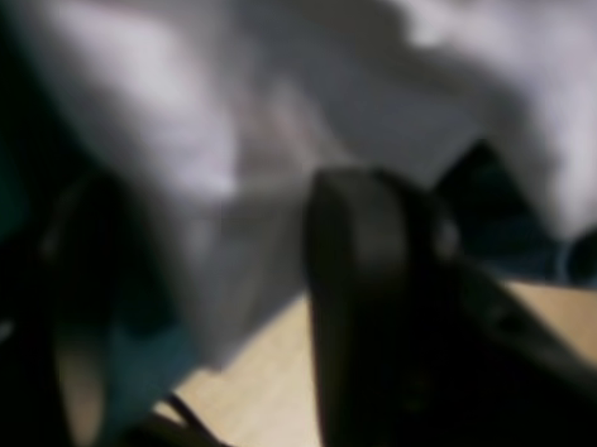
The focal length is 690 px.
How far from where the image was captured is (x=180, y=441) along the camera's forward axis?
0.800 ft

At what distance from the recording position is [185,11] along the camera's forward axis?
0.114m

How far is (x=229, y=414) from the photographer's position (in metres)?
0.967

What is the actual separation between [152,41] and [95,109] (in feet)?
0.048

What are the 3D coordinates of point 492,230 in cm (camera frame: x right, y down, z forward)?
(26.4, 1.2, 98.0)

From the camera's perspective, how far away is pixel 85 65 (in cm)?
10.7

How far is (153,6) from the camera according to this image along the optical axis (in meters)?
0.112

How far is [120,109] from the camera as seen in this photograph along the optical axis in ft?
0.352

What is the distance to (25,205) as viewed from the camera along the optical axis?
0.113m

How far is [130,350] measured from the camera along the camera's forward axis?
12.5 centimetres

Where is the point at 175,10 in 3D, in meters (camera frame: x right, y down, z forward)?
(-0.020, -0.034, 0.113)

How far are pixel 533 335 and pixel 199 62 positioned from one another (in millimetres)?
68

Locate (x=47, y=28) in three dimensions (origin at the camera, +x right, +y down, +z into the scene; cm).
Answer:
(-3.9, -3.0, 10.5)

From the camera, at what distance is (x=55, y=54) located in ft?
0.349
